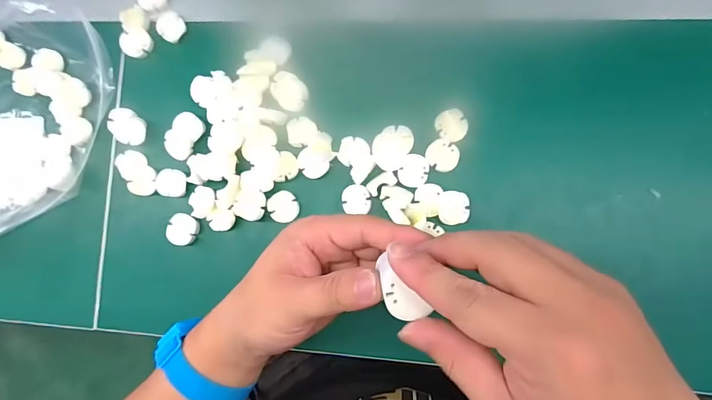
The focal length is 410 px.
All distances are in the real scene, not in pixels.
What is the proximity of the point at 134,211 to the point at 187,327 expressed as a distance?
0.514 ft

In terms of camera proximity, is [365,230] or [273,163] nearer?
[365,230]

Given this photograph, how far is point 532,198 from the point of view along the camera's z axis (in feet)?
1.122

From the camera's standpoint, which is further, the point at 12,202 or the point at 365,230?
the point at 12,202

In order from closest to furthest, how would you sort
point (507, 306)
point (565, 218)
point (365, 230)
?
1. point (507, 306)
2. point (365, 230)
3. point (565, 218)

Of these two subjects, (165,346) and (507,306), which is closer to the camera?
(507,306)

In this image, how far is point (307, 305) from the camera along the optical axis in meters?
0.223

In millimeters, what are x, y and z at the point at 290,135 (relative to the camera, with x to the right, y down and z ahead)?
(-58, -57, 361)

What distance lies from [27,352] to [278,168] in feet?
4.044

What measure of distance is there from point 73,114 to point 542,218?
441 mm

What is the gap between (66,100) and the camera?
1.287 ft

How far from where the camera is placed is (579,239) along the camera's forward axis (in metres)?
0.333

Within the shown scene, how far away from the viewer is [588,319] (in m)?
0.152

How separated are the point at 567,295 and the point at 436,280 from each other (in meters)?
0.051

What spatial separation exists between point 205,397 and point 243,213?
0.147 meters

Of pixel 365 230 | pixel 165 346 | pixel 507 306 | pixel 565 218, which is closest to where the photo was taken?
pixel 507 306

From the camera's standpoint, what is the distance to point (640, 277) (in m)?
0.334

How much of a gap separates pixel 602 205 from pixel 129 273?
423mm

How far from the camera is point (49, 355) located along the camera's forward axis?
115.2 centimetres

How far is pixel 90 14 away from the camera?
1.235 feet

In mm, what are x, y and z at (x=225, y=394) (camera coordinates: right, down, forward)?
(-88, 132, 275)

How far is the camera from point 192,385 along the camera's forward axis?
264 millimetres

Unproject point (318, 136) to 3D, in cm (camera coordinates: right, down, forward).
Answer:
(-3.3, -5.6, 35.8)
